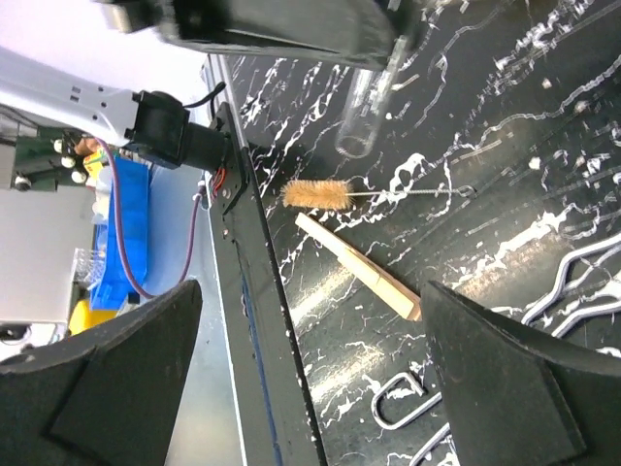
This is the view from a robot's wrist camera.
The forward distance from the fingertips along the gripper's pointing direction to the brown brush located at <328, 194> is 16.7 centimeters.
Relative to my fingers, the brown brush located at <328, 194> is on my right.
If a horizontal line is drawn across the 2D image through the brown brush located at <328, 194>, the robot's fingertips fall below it.
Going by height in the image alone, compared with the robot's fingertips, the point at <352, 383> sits lower.
